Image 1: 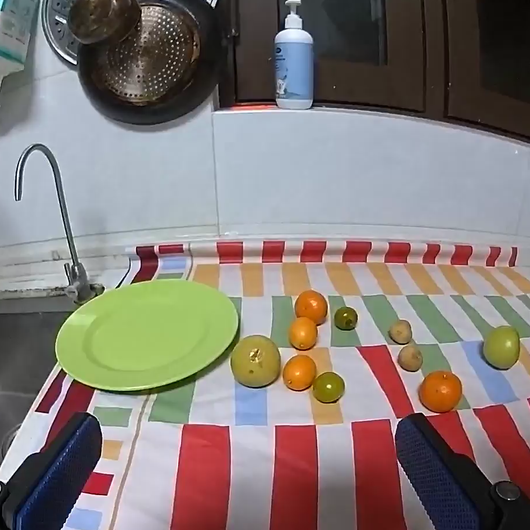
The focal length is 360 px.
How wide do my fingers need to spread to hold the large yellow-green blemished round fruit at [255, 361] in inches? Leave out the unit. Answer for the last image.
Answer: 1.9
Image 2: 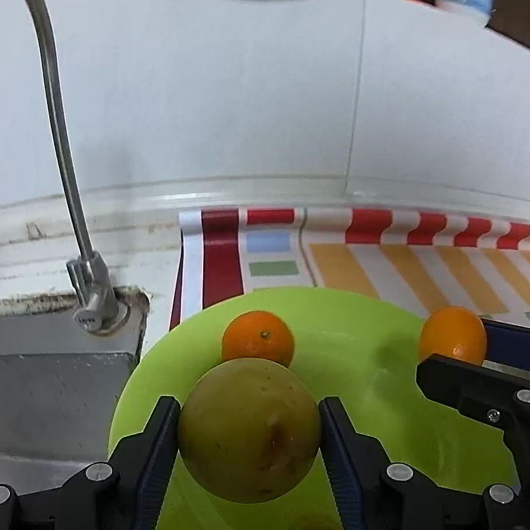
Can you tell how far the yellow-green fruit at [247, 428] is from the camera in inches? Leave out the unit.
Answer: 3.7
